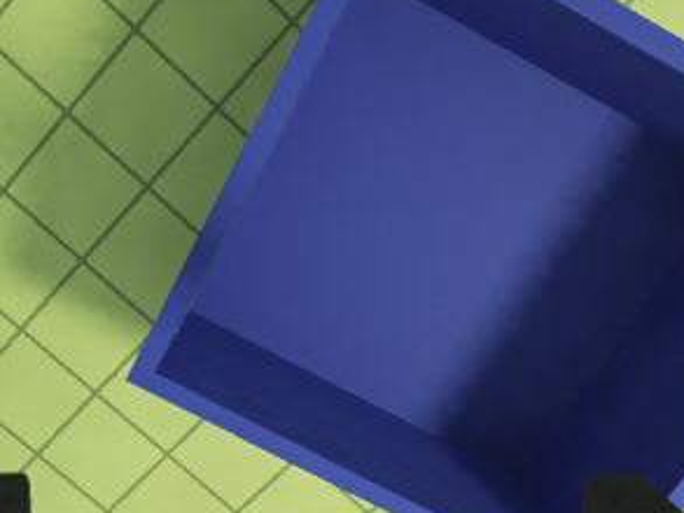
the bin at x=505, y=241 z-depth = 24.2 cm.
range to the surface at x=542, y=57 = 21.5 cm.
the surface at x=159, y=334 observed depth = 17.4 cm.
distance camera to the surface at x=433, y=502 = 19.9 cm.
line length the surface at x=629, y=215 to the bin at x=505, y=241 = 4.5 cm.
